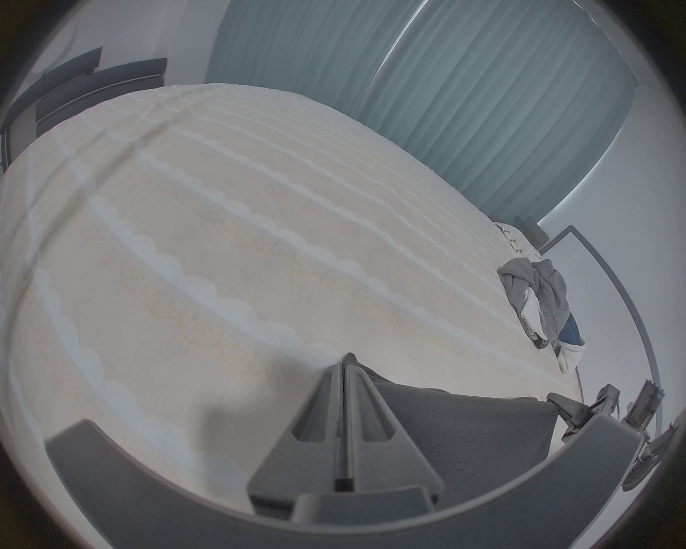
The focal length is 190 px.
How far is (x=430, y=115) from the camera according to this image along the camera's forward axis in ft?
3.089

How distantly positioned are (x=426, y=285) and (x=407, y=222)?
117mm

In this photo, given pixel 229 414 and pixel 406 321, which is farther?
pixel 406 321

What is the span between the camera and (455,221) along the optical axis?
1.425 feet

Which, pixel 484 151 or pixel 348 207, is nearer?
pixel 348 207

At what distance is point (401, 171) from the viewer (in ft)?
1.568

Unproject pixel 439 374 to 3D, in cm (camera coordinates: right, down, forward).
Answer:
(8.3, 8.5, 13.6)

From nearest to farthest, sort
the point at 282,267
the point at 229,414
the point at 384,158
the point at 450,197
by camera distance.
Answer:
the point at 229,414 < the point at 282,267 < the point at 384,158 < the point at 450,197

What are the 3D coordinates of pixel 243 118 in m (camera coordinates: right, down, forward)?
(-0.189, -0.297, 0.261)

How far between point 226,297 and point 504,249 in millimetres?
978

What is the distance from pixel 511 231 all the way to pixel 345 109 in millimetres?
1408

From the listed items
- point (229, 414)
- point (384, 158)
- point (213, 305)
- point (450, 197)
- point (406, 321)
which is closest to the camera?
point (229, 414)

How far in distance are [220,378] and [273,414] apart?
32mm

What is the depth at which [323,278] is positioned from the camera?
140 millimetres

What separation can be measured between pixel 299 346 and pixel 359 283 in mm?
73

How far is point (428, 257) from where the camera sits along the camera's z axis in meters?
0.237

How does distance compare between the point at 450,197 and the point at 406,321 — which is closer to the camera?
the point at 406,321

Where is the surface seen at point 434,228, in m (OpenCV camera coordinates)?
(0.172, -0.087, 0.319)

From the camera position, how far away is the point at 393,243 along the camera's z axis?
0.705 feet

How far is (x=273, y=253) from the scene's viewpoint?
133 millimetres

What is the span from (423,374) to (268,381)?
0.377 feet

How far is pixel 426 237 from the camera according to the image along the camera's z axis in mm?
270

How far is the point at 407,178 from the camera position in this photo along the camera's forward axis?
45.2 cm
